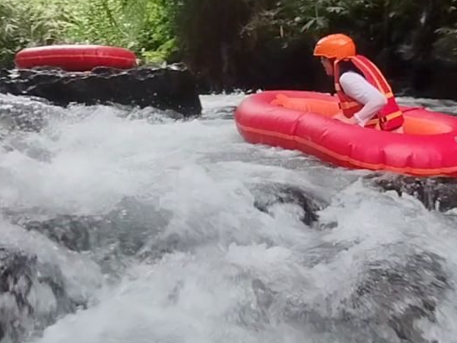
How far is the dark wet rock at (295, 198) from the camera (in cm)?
309.8
